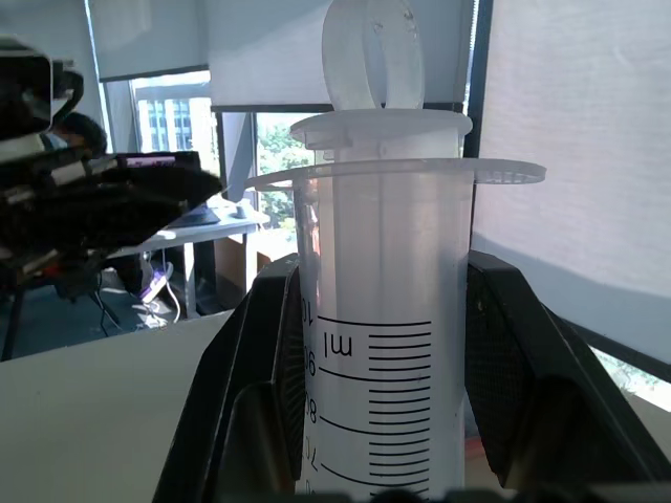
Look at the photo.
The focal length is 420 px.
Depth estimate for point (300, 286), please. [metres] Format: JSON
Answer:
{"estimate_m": 0.090}
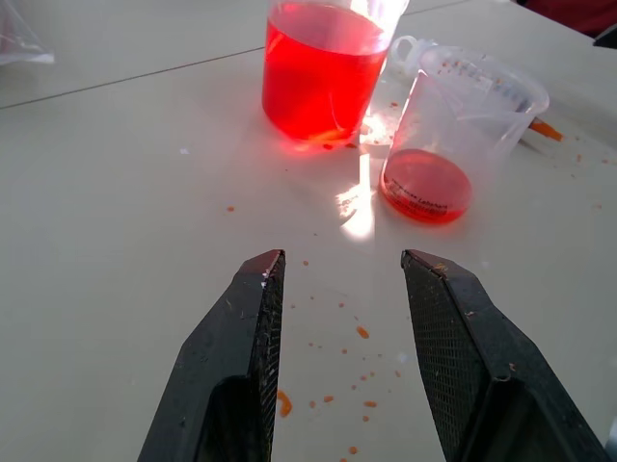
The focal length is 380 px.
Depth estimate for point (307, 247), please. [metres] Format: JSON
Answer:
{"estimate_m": 0.226}
